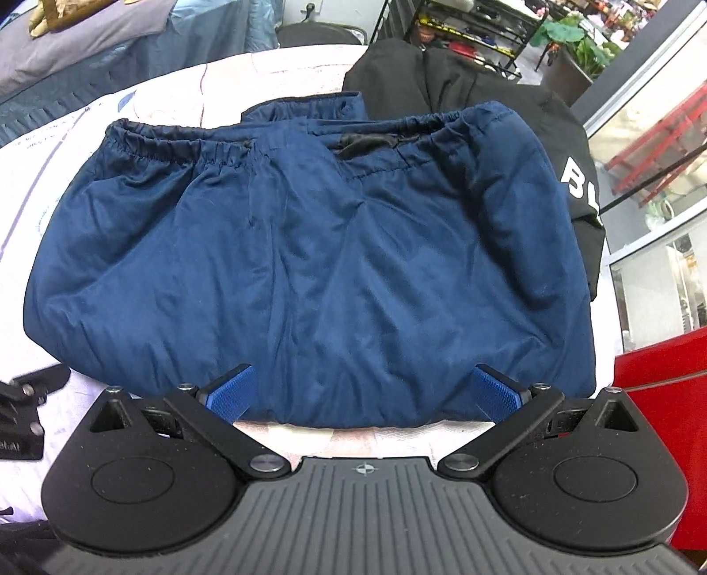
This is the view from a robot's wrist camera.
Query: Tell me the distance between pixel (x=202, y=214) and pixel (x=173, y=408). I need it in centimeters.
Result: 26.8 cm
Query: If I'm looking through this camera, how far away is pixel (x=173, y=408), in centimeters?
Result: 7.5 cm
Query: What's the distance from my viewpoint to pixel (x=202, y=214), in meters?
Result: 0.293 m
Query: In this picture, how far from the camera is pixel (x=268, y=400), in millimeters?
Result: 265 mm
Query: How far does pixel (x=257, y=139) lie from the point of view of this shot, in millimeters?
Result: 301 mm
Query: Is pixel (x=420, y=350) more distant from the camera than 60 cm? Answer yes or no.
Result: no
